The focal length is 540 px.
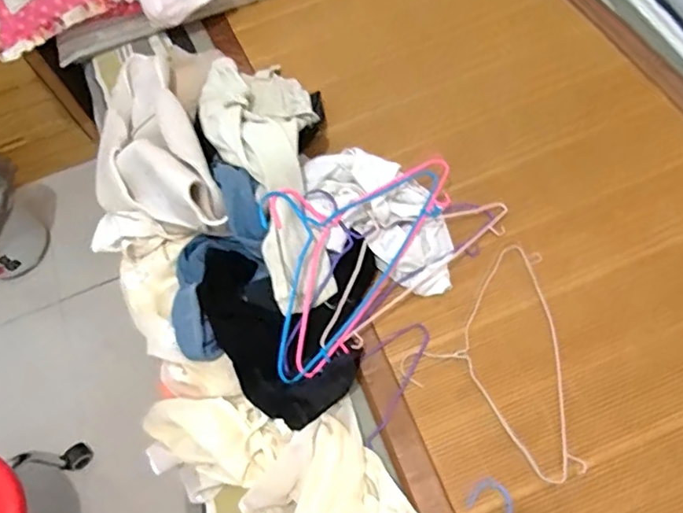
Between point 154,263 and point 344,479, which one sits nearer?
point 344,479

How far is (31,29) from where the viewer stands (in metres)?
1.231

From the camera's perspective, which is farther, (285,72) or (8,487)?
(285,72)

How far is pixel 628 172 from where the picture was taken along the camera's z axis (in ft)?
3.251

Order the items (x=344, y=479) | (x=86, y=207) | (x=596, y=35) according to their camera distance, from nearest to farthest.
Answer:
(x=344, y=479) → (x=596, y=35) → (x=86, y=207)

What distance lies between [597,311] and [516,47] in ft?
2.026

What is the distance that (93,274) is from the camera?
168.1 cm

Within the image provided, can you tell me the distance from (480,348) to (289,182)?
0.418m

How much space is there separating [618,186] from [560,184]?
0.099m

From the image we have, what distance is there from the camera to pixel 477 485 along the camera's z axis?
2.632 feet

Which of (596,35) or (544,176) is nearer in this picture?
(544,176)

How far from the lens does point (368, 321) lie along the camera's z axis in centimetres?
90.8

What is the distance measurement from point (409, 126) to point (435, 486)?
2.272 feet

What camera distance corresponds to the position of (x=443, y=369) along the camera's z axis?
88.5 cm

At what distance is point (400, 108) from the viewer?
117.2cm

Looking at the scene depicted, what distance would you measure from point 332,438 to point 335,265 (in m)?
0.281

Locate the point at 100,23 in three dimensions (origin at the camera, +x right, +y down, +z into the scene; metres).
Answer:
(-0.566, -0.544, 1.266)

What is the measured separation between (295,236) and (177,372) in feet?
0.973

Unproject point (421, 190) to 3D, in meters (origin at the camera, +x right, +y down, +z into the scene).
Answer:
(0.146, -0.120, 0.993)

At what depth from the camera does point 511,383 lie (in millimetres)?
858

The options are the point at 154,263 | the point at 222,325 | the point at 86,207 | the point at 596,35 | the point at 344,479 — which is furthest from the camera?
the point at 86,207

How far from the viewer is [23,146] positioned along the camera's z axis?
167.8 centimetres

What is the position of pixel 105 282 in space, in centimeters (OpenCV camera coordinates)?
(-72.3, 7.8, 165.9)
